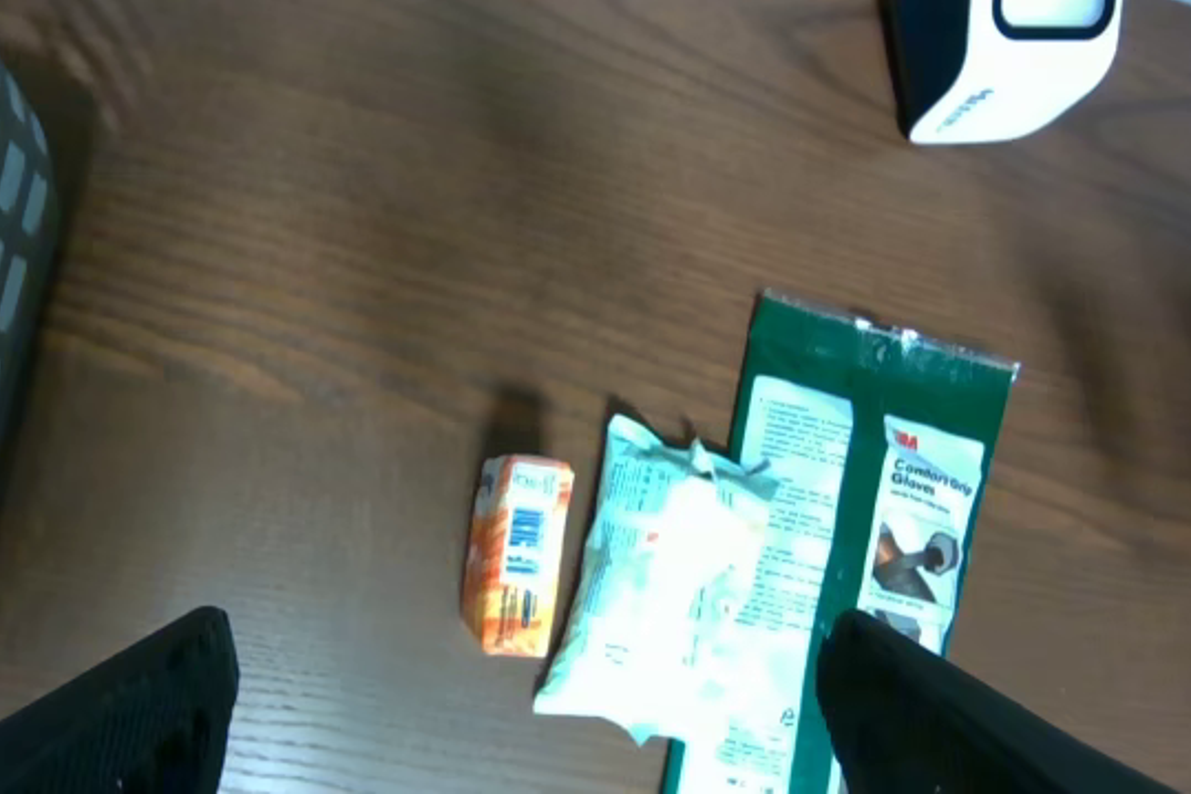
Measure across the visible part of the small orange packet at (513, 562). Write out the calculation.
True span ≈ 7.4 cm
Edge pixels: (501, 652), (528, 455)
Apparent span = √((528 - 501)² + (652 - 455)²) = 199 px
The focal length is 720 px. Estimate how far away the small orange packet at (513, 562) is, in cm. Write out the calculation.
Distance = focal length · true span / apparent span = 720 · 7.4 / 199 = 26.8 cm
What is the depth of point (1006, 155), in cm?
40.9
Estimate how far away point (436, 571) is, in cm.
31.6
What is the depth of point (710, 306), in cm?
35.9
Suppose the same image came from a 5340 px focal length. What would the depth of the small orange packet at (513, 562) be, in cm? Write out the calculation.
Distance = focal length · true span / apparent span = 5340 · 7.4 / 199 = 198.6 cm
